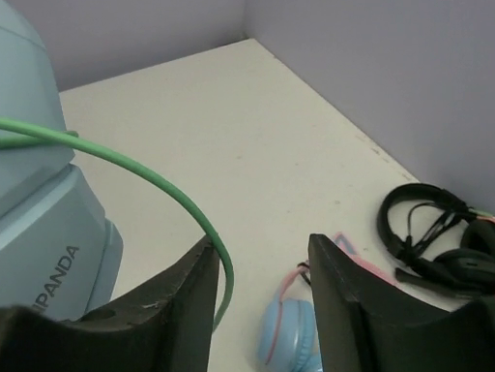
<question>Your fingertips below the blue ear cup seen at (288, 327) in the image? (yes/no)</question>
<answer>No</answer>
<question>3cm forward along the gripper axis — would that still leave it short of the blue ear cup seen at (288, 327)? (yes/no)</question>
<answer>Yes</answer>
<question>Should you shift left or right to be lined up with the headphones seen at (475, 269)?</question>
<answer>Right</answer>
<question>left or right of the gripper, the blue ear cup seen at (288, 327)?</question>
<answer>Right</answer>
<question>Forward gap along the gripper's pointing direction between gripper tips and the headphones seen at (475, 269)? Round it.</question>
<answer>15cm</answer>
